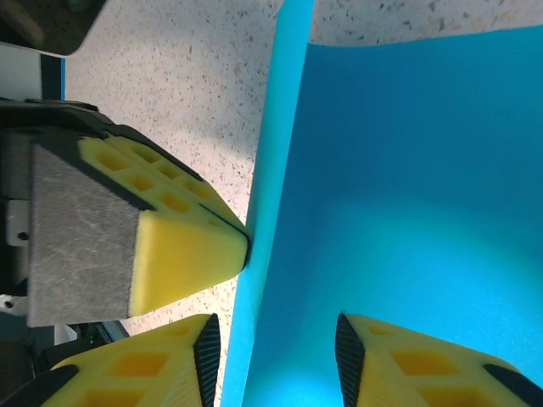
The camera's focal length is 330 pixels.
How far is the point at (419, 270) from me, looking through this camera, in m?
0.131

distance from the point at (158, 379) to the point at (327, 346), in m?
0.120

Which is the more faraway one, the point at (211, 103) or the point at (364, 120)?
point at (211, 103)

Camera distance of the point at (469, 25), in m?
0.116

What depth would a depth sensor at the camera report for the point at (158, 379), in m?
0.059

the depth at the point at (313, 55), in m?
0.160

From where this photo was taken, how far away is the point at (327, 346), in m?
0.163

